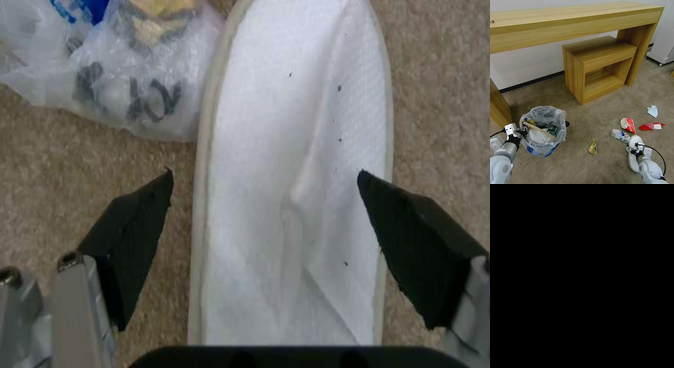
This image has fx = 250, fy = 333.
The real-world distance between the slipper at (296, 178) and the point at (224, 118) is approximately 4.2 cm.
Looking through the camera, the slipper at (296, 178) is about 11.5 cm away.
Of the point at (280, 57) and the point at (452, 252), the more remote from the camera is the point at (280, 57).
